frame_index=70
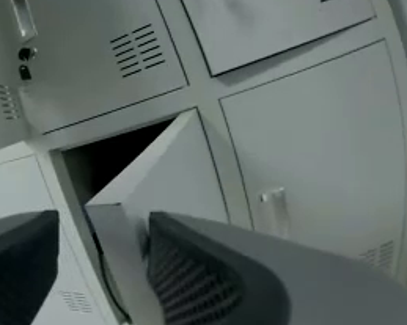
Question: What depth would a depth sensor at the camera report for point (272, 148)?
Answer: 356 mm

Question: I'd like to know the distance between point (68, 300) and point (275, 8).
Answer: 626 mm

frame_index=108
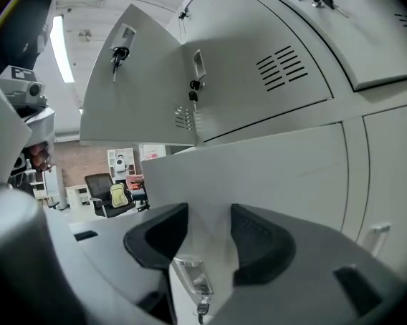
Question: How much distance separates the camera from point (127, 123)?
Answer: 137 mm

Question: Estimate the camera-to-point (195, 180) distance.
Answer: 105 mm

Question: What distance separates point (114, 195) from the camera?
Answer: 1372 mm

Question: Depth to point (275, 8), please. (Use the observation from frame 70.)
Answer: 291 mm

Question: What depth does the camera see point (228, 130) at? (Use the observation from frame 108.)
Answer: 209 mm

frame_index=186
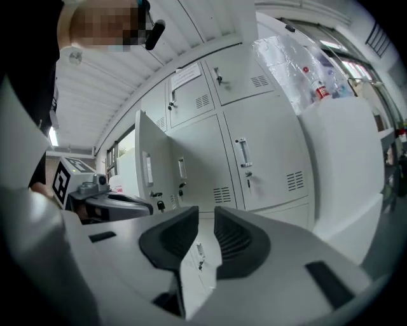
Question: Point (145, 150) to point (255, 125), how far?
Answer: 418 mm

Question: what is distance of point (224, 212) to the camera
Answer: 86 mm

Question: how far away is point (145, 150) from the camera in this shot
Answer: 283 mm

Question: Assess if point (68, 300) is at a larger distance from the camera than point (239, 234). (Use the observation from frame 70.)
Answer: yes

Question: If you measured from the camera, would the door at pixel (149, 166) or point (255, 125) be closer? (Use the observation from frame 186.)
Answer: the door at pixel (149, 166)

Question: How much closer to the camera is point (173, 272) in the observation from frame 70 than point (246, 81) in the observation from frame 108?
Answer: 63 mm

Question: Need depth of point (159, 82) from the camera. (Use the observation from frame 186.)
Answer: 1285 mm

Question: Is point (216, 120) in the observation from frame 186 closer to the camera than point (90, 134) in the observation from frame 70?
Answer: no

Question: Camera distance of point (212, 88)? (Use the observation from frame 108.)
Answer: 219 mm

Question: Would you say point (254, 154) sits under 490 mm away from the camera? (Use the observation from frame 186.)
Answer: yes

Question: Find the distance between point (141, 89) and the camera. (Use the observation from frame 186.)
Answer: 1341 mm

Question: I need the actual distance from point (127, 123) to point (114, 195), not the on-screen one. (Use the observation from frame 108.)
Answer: 1841 mm

